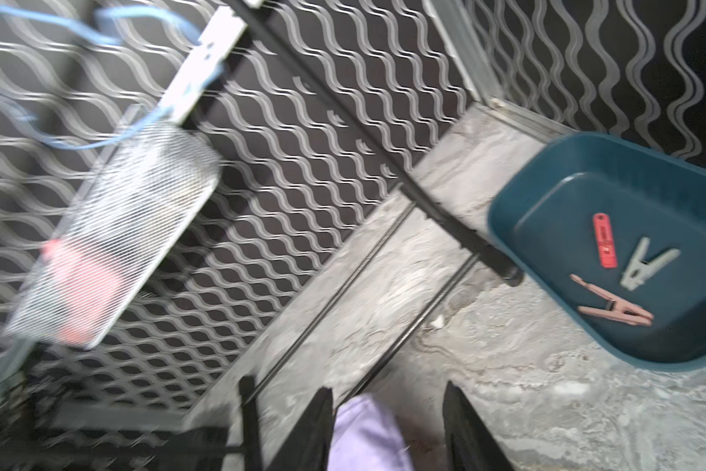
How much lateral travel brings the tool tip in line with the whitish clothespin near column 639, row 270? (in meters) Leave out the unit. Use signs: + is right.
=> 0.262
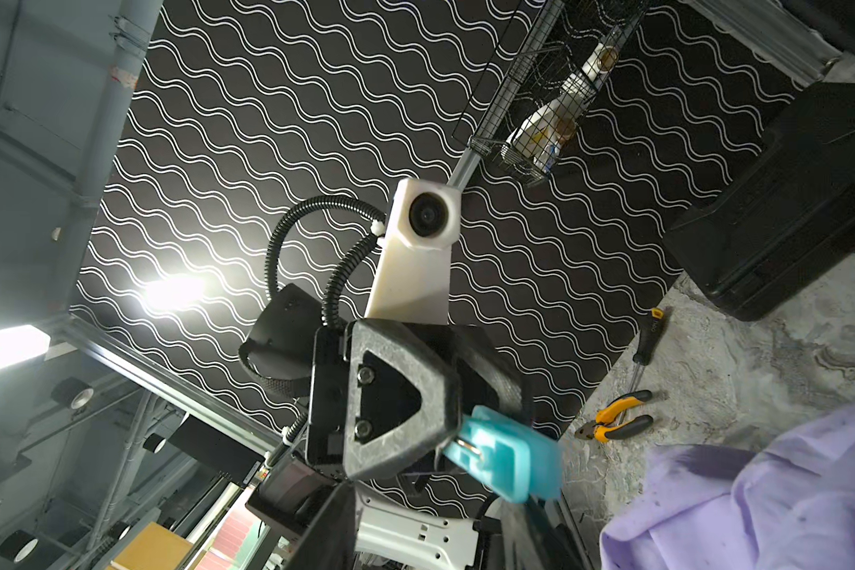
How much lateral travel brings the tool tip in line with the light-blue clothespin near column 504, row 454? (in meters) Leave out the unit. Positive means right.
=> 0.018
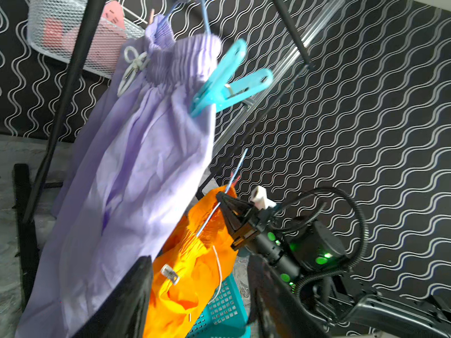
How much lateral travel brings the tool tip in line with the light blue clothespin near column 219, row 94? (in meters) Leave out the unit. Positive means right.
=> 0.010
